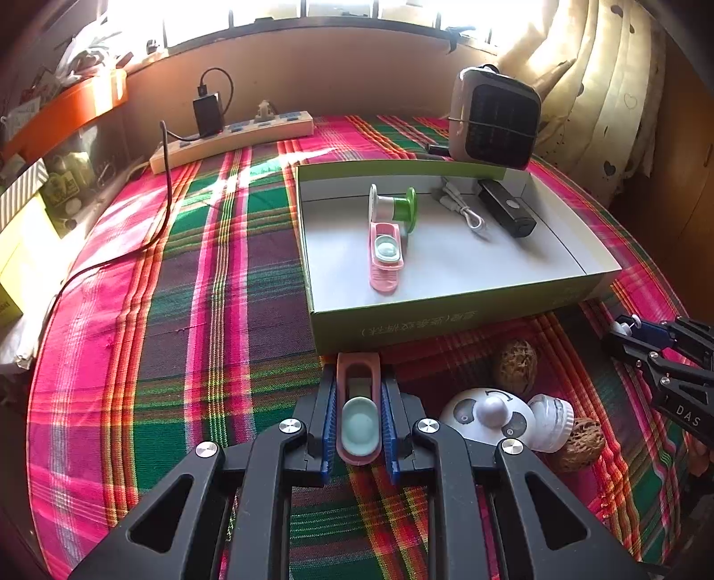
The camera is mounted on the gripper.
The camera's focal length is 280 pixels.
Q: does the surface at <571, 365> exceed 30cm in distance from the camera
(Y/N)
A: N
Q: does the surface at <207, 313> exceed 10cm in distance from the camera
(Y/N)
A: Y
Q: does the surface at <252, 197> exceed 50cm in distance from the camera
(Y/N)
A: N
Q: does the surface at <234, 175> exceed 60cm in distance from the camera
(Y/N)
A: N
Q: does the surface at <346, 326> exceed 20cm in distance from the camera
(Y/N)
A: N
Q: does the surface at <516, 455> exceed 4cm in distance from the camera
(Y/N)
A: Y
